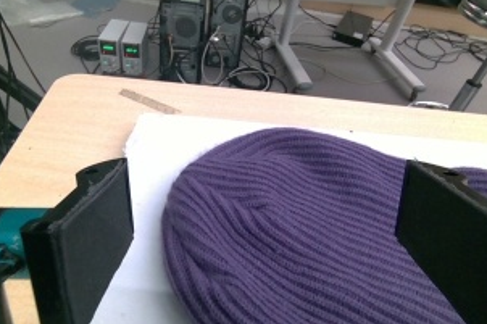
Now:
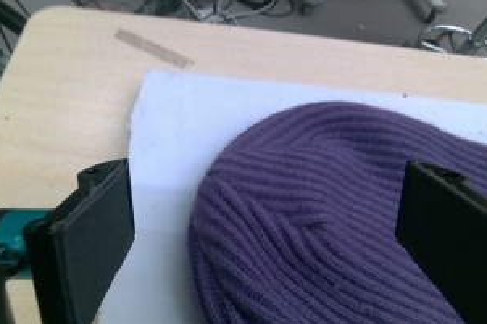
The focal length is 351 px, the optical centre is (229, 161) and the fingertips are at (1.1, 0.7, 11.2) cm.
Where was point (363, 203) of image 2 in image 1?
[305, 198]
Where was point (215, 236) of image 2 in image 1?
[181, 211]
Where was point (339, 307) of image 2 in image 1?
[280, 268]
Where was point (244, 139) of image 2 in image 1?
[211, 153]
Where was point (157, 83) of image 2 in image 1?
[149, 120]
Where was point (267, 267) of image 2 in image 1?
[222, 235]
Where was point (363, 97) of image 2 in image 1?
[311, 129]
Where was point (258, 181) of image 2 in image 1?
[218, 177]
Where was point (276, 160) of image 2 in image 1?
[233, 164]
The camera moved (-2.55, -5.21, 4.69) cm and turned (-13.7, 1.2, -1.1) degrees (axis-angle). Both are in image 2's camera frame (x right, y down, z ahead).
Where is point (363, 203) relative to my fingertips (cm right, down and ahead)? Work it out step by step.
Same point in image 1: (305, 198)
Lens distortion: small
With the camera's turn undone = (305, 198) rotated by (13.7, -1.2, 1.1) degrees = (298, 115)
Disparity in y = 115 - 203 = -88 px
Pixels from centre = 115 - 161 = -46 px
Depth = (focal length * move down - pixels from centre * move ahead) / disparity = (351 * (-5.21) - (-46) * 4.69) / (-88) = (-1828.71 - (-215.74)) / (-88) = -1612.97 / (-88) = 18.3 cm
Right of the camera = (x - centre x) * depth / focal length = (363 - 229) * 18.3 / 351 = 7.0 cm
Down from the camera = (y - centre y) * depth / focal length = (203 - 161) * 18.3 / 351 = 2.2 cm
From the fingertips = (right, down, depth) - fingertips = (7.0, 2.2, 18.3) - (1.1, 0.7, 11.2) = (5.9, 1.5, 7.1) cm
Between the fingers? no
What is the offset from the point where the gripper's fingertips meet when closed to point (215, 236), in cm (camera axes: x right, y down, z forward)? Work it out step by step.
Same point in image 1: (181, 211)
Lens distortion: small
With the camera's turn undone = (181, 211) rotated by (13.7, -1.2, 1.1) degrees = (174, 126)
Disparity in y = 126 - 236 = -110 px
Pixels from centre = 126 - 161 = -35 px
Depth = (focal length * move down - pixels from centre * move ahead) / disparity = (351 * (-5.21) - (-35) * 4.69) / (-110) = (-1828.71 - (-164.15)) / (-110) = -1664.56 / (-110) = 15.1 cm
Right of the camera = (x - centre x) * depth / focal length = (215 - 229) * 15.1 / 351 = -0.6 cm
Down from the camera = (y - centre y) * depth / focal length = (236 - 161) * 15.1 / 351 = 3.2 cm
From the fingertips = (right, down, depth) - fingertips = (-0.6, 3.2, 15.1) - (1.1, 0.7, 11.2) = (-1.7, 2.5, 3.9) cm
Between the fingers? no
